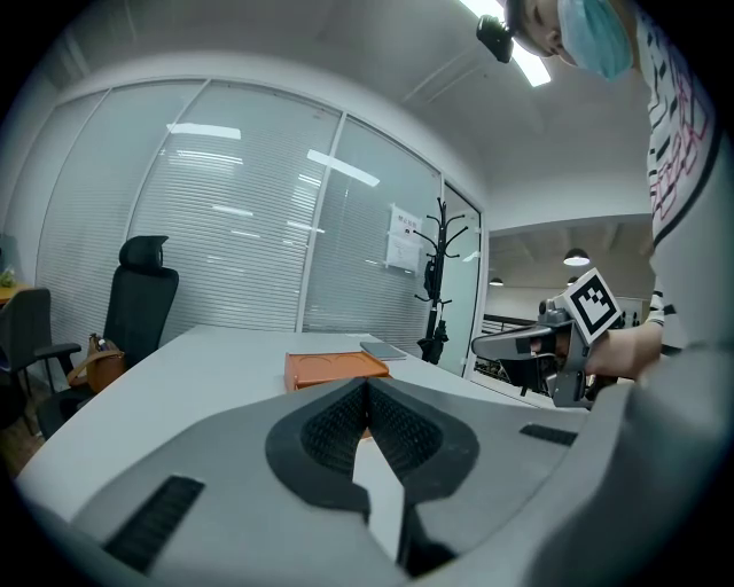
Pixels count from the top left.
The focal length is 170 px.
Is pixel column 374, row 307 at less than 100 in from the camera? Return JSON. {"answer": true}
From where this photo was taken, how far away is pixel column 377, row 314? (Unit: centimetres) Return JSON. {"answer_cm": 125.2}
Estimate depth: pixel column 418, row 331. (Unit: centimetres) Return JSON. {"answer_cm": 146.7}
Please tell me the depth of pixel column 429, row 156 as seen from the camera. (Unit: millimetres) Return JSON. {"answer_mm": 1505}
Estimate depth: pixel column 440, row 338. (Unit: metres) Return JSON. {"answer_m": 1.058}
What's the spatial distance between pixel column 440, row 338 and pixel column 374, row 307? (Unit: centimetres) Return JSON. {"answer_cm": 50.2}
